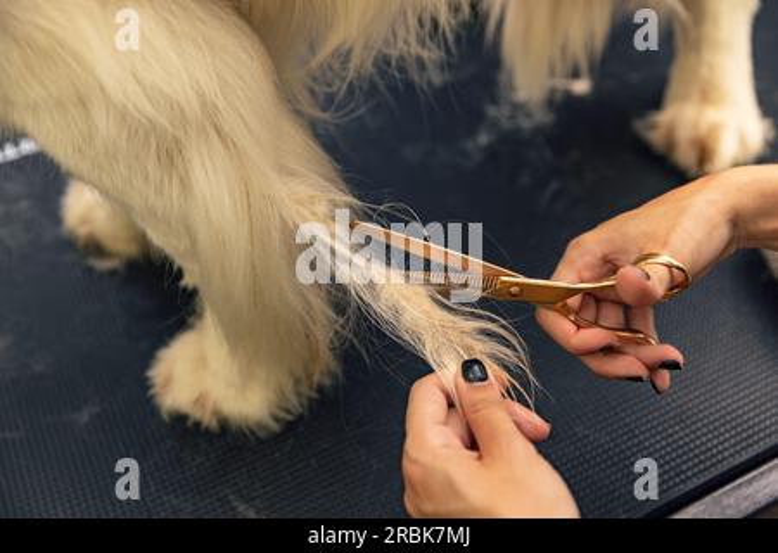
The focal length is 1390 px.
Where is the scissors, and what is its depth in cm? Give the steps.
Position in the image: (514, 280)
Endpoints: (351, 225), (687, 287)
Size in the image = sqrt((687 - 351)**2 + (287 - 225)**2) = 342 px
Real size ~ 17.5 cm
Distance = focal length * real size / size in the image = 1390 * 17.5 / 342 = 71.1 cm
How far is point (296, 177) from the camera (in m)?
0.73
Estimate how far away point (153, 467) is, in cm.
82.6
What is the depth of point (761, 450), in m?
0.81
